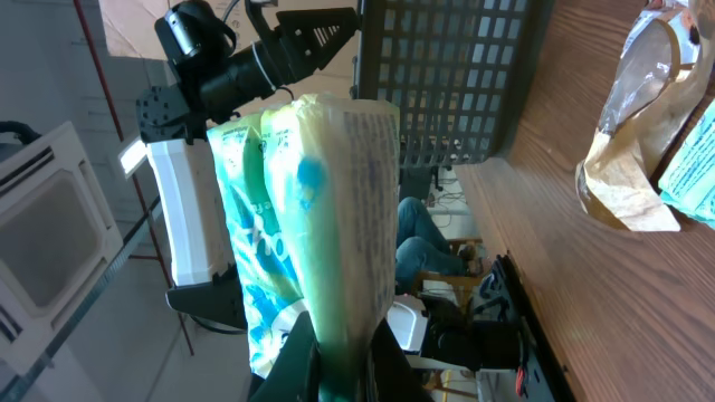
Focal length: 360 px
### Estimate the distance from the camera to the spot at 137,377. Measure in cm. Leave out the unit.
389.6

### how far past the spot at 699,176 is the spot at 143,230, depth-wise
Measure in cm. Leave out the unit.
332.1

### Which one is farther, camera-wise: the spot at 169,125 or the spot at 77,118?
spot at 77,118

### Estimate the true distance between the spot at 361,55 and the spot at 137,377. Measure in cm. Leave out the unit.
464.6

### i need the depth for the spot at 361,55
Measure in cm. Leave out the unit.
51.7

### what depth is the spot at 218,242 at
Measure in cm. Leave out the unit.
45.7

